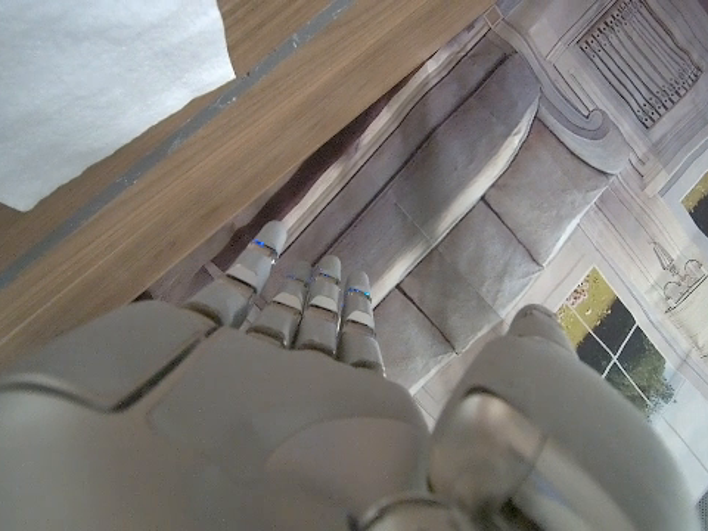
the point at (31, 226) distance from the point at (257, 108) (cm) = 18.2
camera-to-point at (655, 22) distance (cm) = 55.4
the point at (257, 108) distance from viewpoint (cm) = 30.7
